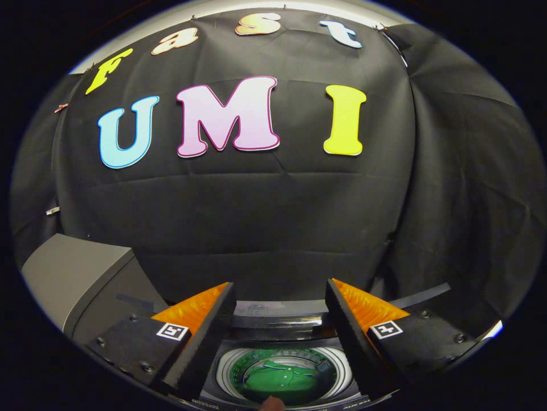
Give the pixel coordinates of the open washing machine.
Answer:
(284, 371)

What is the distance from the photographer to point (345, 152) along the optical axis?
593 mm

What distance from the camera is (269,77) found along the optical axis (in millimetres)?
494

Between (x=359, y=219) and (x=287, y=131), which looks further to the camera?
(x=359, y=219)

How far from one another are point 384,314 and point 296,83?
700mm

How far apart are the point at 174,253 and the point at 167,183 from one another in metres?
0.331

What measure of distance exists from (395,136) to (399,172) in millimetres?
172

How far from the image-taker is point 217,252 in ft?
2.242

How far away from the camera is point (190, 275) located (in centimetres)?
71.3

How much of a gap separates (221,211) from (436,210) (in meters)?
0.797

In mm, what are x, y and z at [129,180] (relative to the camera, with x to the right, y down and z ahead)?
(-572, -123, 568)

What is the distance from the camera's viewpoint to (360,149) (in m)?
0.591

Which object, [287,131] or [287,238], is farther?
[287,238]

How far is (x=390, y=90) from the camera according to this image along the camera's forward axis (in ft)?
1.662

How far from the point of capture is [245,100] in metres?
0.520

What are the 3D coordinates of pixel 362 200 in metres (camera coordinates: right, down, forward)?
(0.336, -0.024, 0.650)

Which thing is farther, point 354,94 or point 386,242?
point 386,242

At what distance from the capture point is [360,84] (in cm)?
50.4
